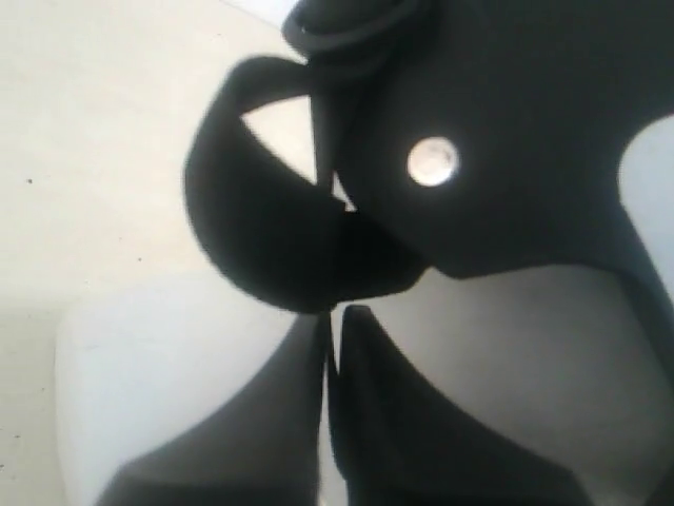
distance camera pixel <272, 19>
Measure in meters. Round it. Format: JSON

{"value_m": 0.62}

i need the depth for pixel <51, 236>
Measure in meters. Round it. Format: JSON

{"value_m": 0.33}

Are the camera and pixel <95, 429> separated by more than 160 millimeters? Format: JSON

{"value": true}

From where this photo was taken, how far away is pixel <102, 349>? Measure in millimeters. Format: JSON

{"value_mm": 317}

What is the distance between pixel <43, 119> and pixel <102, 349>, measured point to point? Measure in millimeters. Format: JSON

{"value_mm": 171}

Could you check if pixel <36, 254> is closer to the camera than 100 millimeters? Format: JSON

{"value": false}

